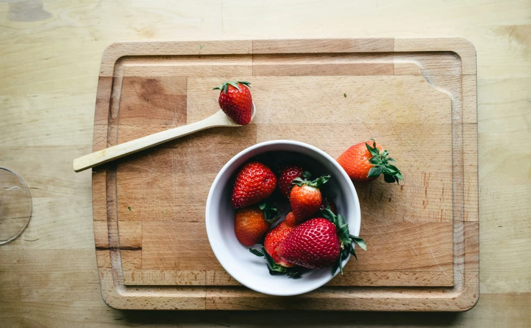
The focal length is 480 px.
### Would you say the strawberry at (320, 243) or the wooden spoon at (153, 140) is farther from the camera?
It's the wooden spoon.

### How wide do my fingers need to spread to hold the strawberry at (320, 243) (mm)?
It measures about 47 millimeters.

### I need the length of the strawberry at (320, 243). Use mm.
It comes to about 71 millimeters.

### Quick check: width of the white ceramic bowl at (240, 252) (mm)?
Looks like 135 millimeters.

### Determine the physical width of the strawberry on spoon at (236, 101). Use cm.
Around 3.0 centimeters, I'd say.

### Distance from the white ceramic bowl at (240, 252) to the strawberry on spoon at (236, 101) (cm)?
Estimated: 13.9 centimeters.

